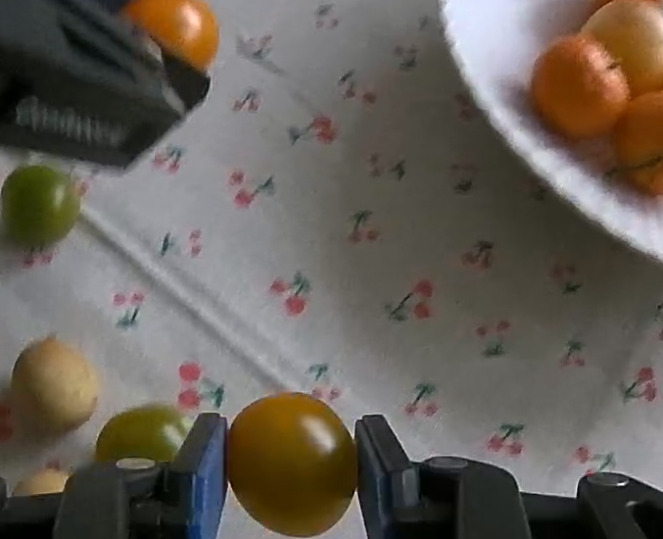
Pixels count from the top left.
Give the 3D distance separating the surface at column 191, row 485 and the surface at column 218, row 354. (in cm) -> 12.5
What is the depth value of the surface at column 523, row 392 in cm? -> 23.6
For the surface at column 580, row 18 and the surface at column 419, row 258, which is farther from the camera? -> surface at column 580, row 18
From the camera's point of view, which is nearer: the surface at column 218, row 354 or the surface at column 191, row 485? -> surface at column 191, row 485
